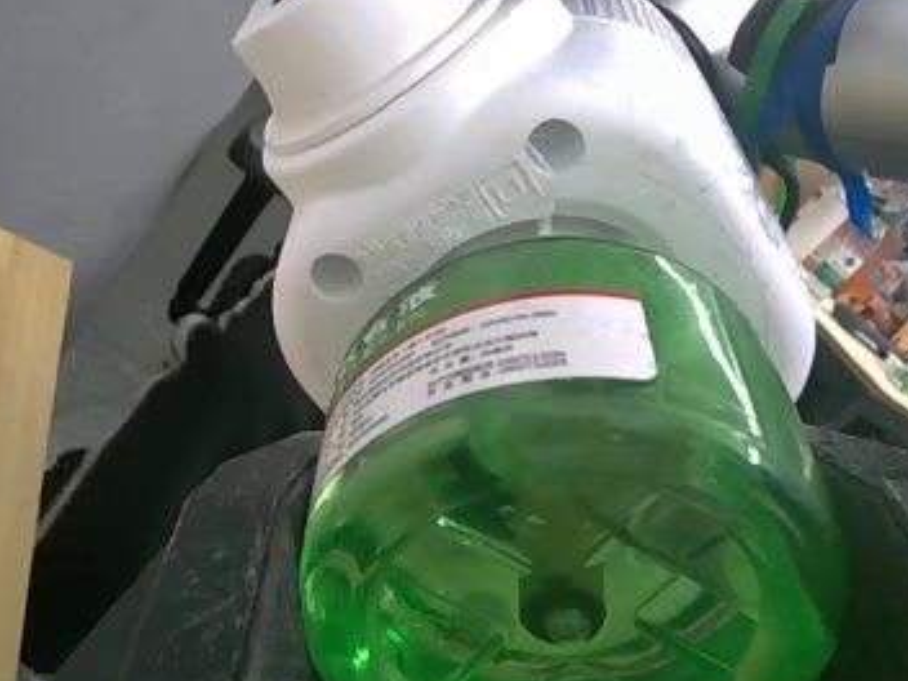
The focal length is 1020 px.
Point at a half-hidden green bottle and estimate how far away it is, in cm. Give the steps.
Position in the image: (576, 548)
Endpoints: (305, 539), (817, 482)
Size in pixels = sqrt((817 - 305)^2 + (539 - 482)^2) = 515 px
True size: about 3.7 cm
Depth = focal length * true size / size in pixels = 1020 * 3.7 / 515 = 7.3 cm
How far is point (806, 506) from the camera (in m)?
0.07
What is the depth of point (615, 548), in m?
0.07
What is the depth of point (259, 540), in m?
0.07
